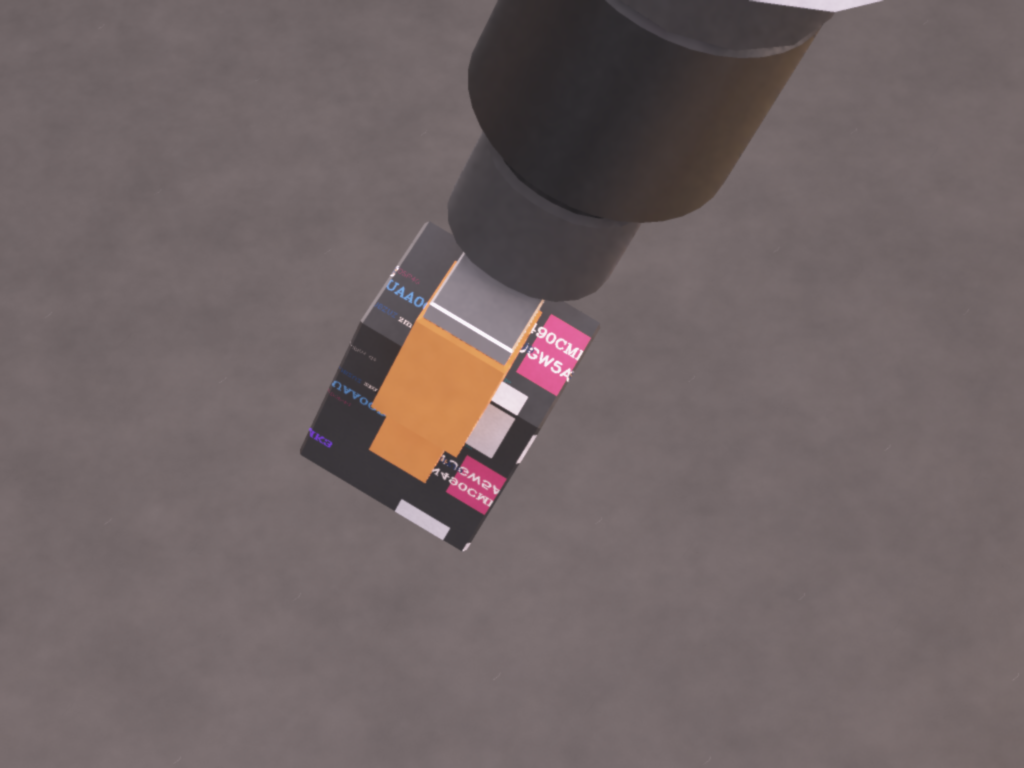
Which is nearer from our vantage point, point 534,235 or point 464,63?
point 534,235

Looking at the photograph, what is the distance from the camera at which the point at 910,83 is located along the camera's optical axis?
7.771 feet

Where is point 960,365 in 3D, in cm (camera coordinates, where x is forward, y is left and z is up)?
(213.8, -34.0, 1.4)

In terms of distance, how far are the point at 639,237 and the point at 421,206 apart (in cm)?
17.9

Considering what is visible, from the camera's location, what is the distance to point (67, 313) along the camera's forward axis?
219.5 cm

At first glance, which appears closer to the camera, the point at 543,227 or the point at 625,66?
the point at 625,66

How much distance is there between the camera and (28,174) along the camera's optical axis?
2.31m

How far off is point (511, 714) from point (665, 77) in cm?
134.9

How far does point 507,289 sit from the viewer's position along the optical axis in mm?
658

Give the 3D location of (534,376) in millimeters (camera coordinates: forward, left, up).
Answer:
(706, -6, 2)

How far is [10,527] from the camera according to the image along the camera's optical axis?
2042 millimetres

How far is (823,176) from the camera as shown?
2.29 m

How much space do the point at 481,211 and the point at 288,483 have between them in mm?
1432

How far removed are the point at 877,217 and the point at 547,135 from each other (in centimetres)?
165.9

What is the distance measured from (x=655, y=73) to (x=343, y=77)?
180.8 cm

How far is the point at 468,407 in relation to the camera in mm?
665

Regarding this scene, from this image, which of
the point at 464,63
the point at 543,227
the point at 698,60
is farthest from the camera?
the point at 464,63

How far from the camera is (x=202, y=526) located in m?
2.04

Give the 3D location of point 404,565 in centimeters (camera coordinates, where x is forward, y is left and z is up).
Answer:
(201.0, 7.7, -12.9)

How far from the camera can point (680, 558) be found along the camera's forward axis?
6.594ft

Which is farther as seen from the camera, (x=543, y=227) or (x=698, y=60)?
(x=543, y=227)

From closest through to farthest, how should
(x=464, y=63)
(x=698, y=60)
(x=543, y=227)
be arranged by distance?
1. (x=698, y=60)
2. (x=543, y=227)
3. (x=464, y=63)

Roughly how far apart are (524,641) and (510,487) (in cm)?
14.4
